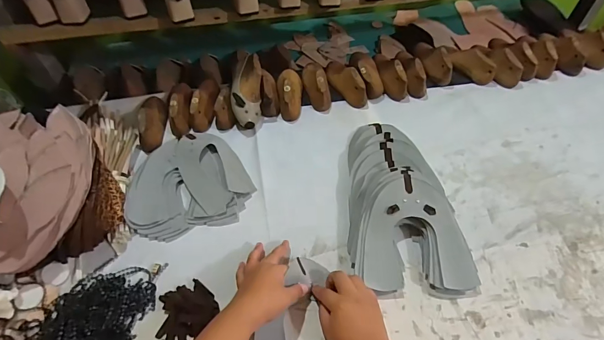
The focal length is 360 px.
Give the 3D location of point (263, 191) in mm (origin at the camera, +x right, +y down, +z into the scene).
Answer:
(-65, 37, 610)

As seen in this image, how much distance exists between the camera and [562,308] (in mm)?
486

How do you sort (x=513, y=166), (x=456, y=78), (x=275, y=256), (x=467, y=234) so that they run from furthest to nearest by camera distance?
(x=456, y=78) > (x=513, y=166) > (x=467, y=234) > (x=275, y=256)

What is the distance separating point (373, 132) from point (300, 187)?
0.17 meters

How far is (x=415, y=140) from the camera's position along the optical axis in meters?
0.66

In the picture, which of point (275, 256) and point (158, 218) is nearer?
point (275, 256)

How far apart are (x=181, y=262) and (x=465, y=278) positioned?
41.2 centimetres

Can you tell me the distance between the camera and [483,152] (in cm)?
65.6

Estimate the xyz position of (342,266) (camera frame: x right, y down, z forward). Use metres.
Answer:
(0.060, 0.143, 0.529)

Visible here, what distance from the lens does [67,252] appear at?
51.3 cm

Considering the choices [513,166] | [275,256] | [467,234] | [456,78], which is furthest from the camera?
[456,78]

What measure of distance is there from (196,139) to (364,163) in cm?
30.7

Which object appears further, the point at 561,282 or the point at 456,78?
the point at 456,78

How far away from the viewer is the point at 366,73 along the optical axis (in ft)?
2.32

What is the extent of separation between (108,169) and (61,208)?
0.357ft

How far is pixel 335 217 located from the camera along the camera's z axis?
582 mm

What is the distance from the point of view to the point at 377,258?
1.683 feet

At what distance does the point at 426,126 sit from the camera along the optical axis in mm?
685

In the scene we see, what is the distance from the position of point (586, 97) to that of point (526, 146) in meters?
0.23

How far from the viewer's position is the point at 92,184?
0.54 metres

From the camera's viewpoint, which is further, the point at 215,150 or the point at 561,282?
the point at 215,150

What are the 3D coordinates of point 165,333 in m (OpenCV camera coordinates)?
(-0.182, 0.218, 0.476)

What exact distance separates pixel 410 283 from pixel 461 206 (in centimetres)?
16.8
